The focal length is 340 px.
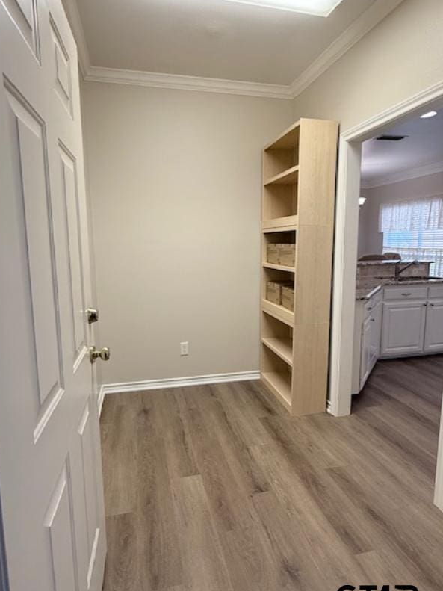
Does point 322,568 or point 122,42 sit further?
point 122,42

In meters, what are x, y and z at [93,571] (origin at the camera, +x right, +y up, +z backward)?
(-0.44, -0.96, -1.20)

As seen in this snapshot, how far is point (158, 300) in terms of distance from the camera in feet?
10.0

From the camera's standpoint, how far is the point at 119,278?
2.94m

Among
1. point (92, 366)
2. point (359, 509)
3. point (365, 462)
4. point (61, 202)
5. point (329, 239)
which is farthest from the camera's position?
point (329, 239)

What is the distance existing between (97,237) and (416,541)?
279 cm

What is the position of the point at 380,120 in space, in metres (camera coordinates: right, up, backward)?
(0.94, 1.04, -2.03)

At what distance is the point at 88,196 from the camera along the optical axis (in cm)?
277

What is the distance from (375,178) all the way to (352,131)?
219 inches

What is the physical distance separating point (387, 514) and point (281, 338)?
177 cm

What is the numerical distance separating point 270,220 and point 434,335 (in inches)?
98.6

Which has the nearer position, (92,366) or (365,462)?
(92,366)

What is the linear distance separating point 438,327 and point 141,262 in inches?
135

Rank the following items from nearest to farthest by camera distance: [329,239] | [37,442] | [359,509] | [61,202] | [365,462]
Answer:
1. [37,442]
2. [61,202]
3. [359,509]
4. [365,462]
5. [329,239]

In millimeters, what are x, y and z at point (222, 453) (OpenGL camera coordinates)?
(8, -1016, -2234)

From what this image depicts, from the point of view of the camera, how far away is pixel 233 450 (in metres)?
2.26

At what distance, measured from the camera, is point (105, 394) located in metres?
3.04

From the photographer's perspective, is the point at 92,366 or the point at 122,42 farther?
the point at 122,42

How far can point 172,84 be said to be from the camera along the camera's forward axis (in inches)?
110

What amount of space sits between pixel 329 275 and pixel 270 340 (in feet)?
3.11

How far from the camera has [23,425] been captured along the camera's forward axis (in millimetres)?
614

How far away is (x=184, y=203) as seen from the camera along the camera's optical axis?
2.99m

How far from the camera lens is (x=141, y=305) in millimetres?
3022
